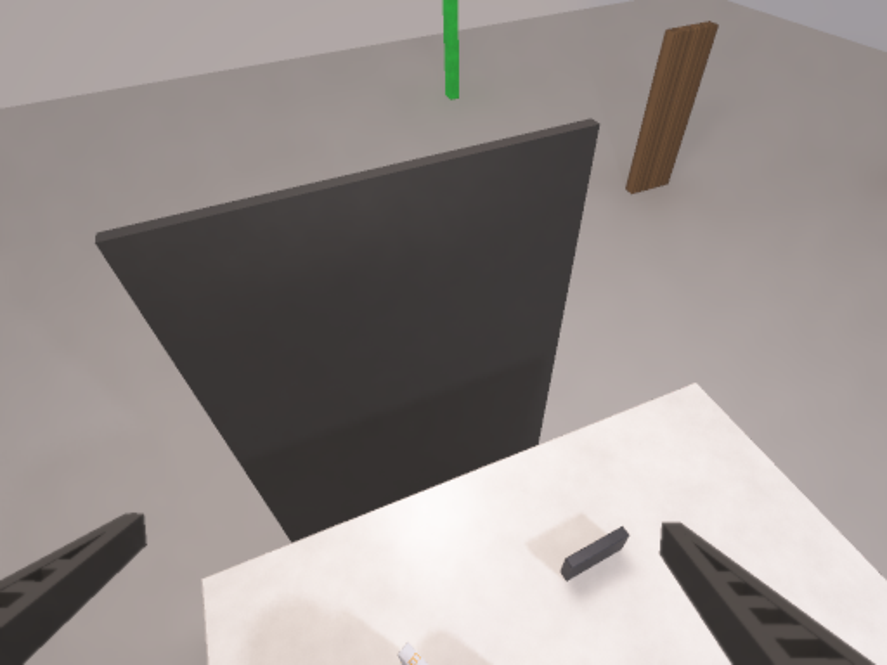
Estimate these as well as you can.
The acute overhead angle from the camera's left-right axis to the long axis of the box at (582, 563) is 26 deg.
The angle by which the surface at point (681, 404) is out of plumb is 90 deg.
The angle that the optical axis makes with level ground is 47 deg.
